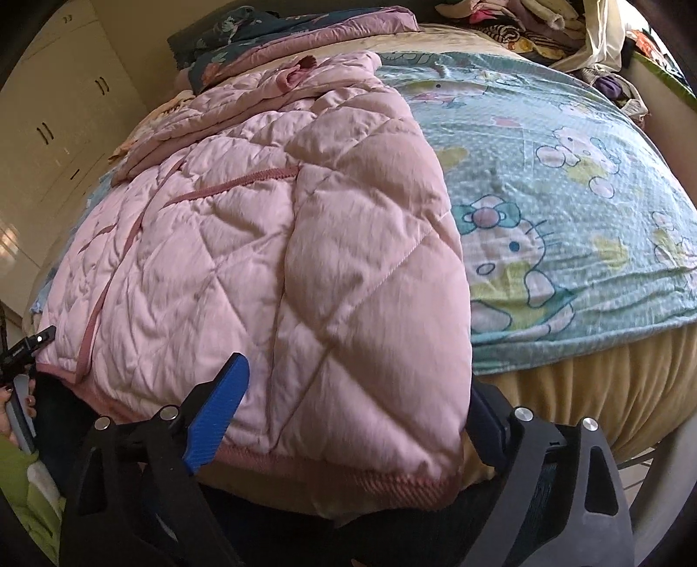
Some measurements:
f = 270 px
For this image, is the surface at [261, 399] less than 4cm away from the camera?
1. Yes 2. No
2

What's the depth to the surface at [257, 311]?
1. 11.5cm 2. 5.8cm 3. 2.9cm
1

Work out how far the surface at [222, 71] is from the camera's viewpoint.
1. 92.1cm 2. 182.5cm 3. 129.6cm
1

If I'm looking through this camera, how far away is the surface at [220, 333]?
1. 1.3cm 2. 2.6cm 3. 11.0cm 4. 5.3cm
3

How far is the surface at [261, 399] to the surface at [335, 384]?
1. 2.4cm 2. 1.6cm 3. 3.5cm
3

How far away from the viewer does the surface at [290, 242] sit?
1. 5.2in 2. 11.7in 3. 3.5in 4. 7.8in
1

